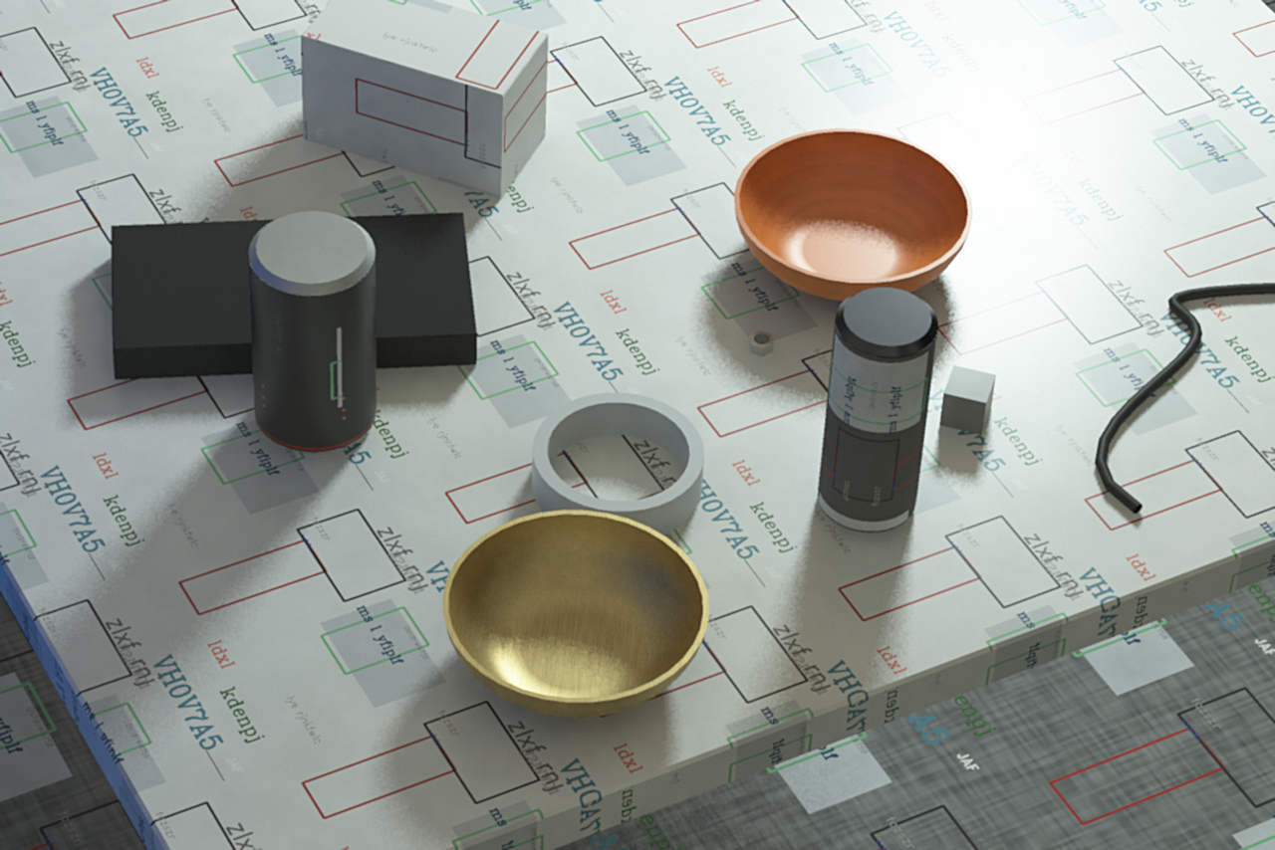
The distance from the camera to the spot at (314, 212) is 2.04 m.
In the real scene, the can seen at (877, 409) and the bowl seen at (575, 612) are separated by 0.19 m, point to point.
Looking through the camera, the can seen at (877, 409) is about 1.99 m away.
The distance between the lens and the bowl seen at (575, 612) is 2.00 m.
The z-distance from the camera to the spot at (525, 122) is 2.25 m.
Comparing the spot at (1272, 730) with the spot at (953, 223), the nearer to the camera is the spot at (953, 223).
